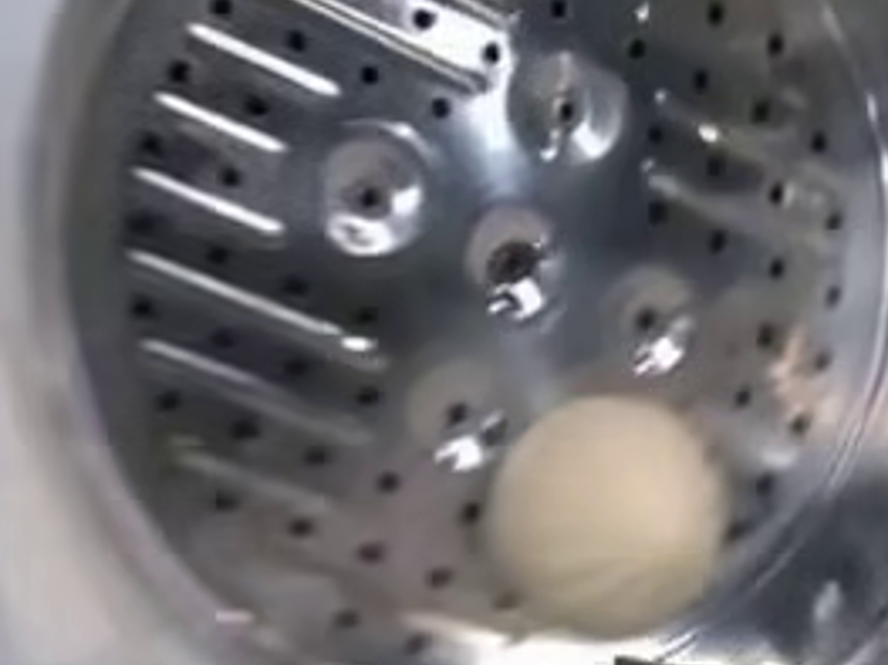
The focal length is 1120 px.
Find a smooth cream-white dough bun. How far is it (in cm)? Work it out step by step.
Position in the image: (606, 511)
Edge pixels: (587, 632), (626, 398)
Size in pixels = √((626 - 587)² + (632 - 398)²) = 237 px
True size ≈ 7.4 cm
Depth = focal length · true size / size in pixels = 1120 · 7.4 / 237 = 35.0 cm
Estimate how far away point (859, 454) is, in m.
0.371
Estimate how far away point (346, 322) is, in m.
0.349
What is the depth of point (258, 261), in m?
0.341
